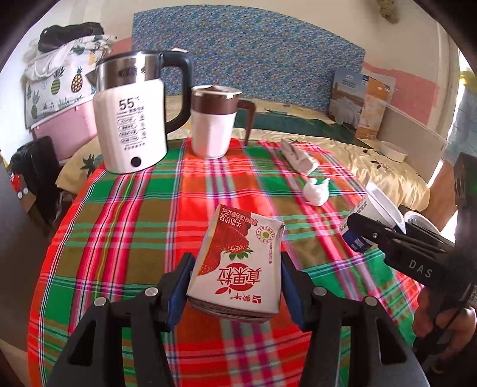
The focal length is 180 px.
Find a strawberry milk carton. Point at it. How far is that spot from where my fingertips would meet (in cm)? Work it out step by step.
Where the fingertips would meet: at (236, 255), depth ≈ 13.1 cm
Strawberry milk carton: at (235, 244), depth ≈ 11.3 cm
Forward = object depth − fingertip depth = 11.3 − 13.1 = -1.8 cm
Right of the fingertips ≈ 0.0 cm
Down from the fingertips ≈ -1.2 cm
Total distance = √(forward² + right² + down²) = √((-1.8)² + 0.0² + (-1.2)²) = 2.2 cm
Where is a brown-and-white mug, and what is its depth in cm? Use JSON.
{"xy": [213, 125], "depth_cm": 29.7}
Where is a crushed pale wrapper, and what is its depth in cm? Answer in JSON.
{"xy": [300, 158], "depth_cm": 32.2}
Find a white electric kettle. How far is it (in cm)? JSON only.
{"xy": [131, 119], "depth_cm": 23.5}
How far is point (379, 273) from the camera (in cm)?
18.3
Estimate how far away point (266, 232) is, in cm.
12.5
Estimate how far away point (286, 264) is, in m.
0.103
